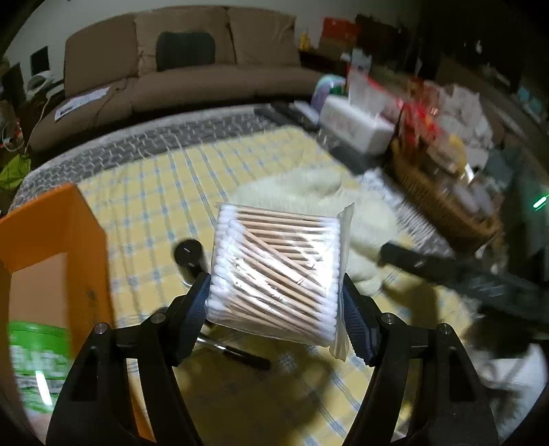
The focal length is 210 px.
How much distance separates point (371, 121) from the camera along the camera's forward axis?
38.3 cm

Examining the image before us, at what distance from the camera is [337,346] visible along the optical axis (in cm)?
10.4

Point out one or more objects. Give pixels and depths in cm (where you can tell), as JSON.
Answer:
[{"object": "orange cardboard box", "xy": [51, 240]}, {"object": "yellow checked cloth", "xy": [144, 192], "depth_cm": 27.6}, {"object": "green-and-white labelled container", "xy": [38, 360]}, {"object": "brown woven wicker basket", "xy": [443, 202], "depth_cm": 27.8}]

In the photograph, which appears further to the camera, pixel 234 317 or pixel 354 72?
pixel 354 72

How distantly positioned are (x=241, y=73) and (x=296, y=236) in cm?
115.3

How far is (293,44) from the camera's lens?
3.934ft

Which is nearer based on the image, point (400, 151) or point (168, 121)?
point (400, 151)

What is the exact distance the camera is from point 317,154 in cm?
40.4

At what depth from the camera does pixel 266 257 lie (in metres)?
0.10

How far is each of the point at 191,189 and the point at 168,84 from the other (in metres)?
0.81

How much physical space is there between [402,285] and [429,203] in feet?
0.59

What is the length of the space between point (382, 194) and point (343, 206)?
12.0cm

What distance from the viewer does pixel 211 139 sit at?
1.302 feet

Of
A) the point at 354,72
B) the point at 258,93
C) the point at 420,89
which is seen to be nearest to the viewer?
the point at 420,89

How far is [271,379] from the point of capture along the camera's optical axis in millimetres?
154

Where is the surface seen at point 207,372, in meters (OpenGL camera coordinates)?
(-0.059, -0.136, -0.149)

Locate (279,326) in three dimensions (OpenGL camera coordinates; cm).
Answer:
(0.3, -4.8, -8.9)

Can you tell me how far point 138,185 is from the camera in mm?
284
